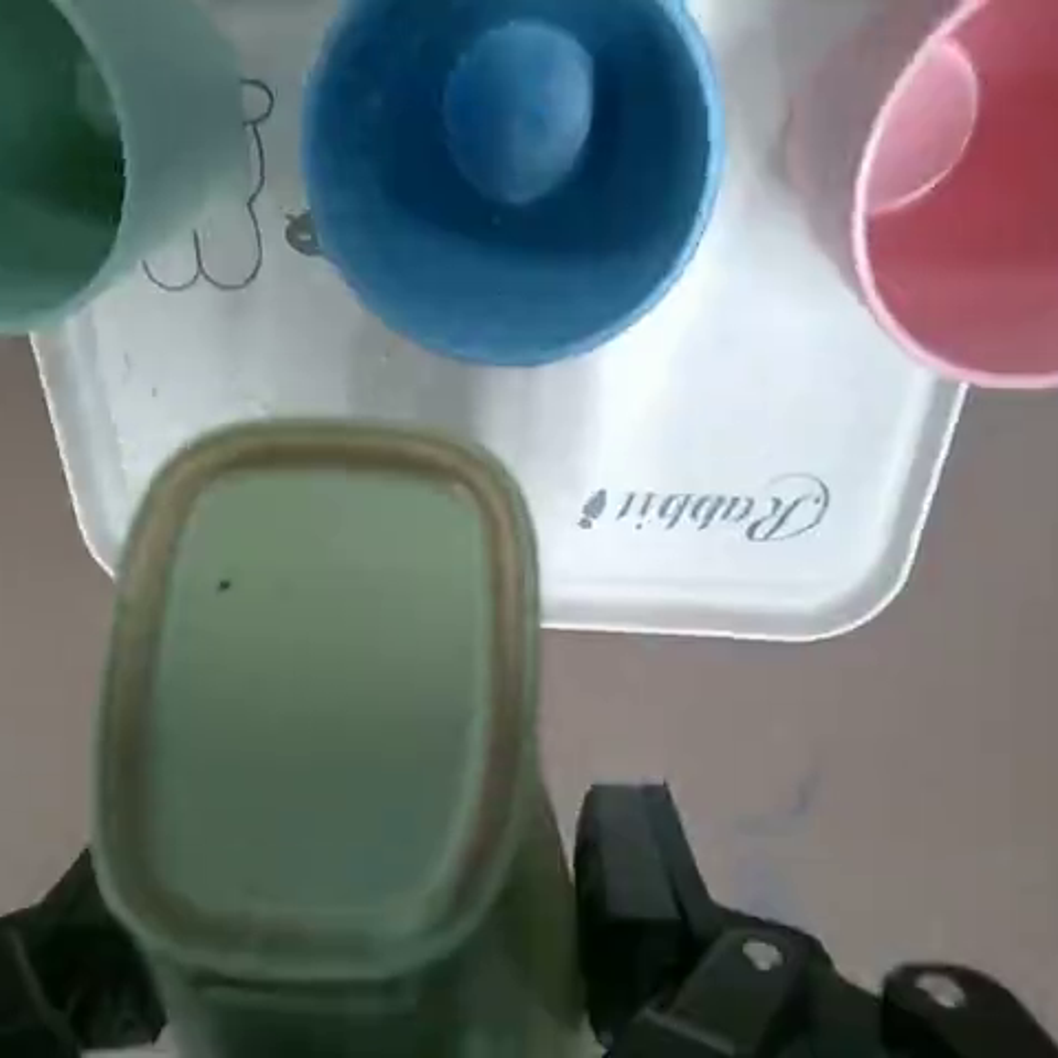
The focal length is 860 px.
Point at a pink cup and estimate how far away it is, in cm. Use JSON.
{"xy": [973, 144], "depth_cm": 23.5}
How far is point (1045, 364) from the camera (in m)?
0.169
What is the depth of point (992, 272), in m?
0.205
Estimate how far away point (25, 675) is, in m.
0.385
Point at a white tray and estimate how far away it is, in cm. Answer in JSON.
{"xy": [728, 468], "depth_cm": 29.8}
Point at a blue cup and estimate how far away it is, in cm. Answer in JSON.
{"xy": [512, 155], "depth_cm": 24.8}
